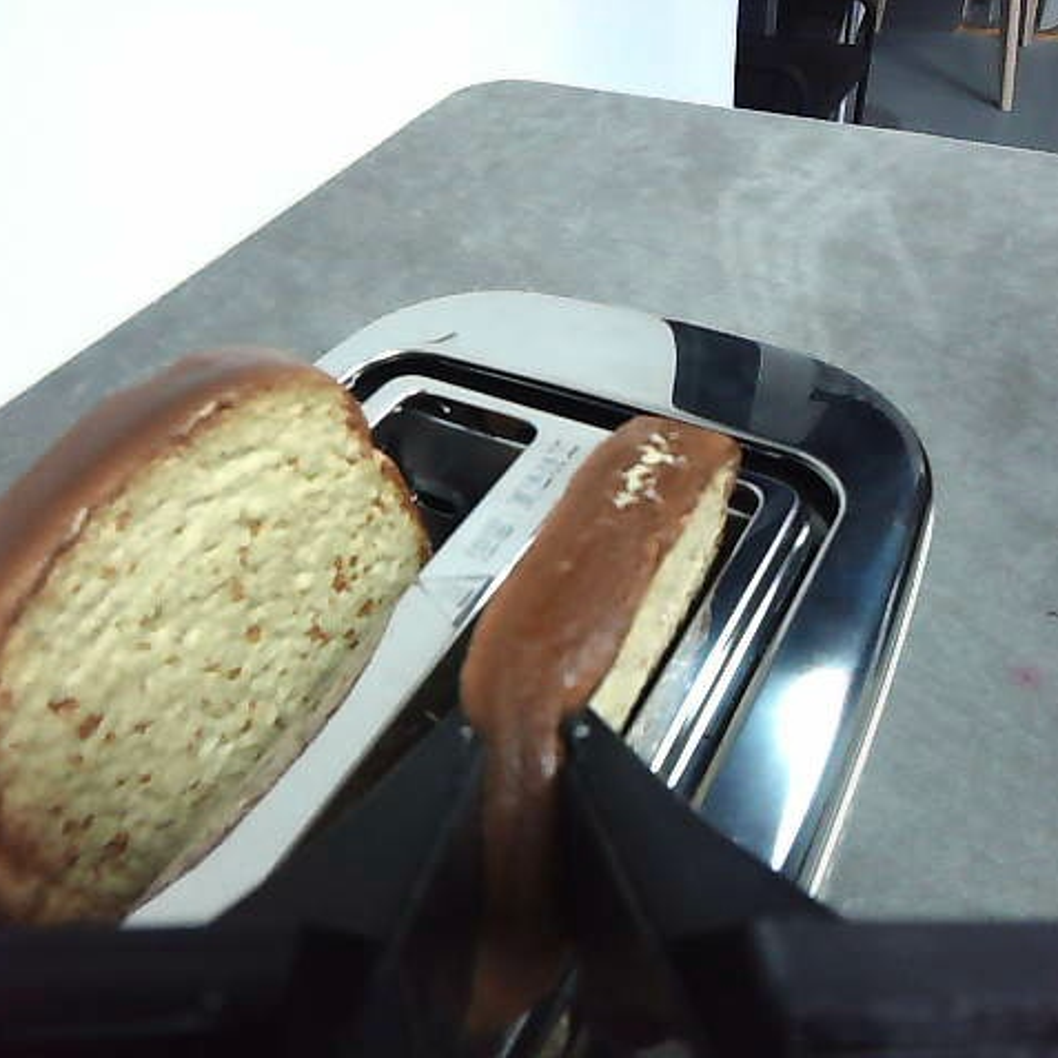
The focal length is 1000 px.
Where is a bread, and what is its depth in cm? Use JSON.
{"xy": [118, 659], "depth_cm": 16.3}
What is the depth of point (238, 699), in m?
0.186
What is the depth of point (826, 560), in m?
0.195
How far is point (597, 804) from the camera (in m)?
0.100
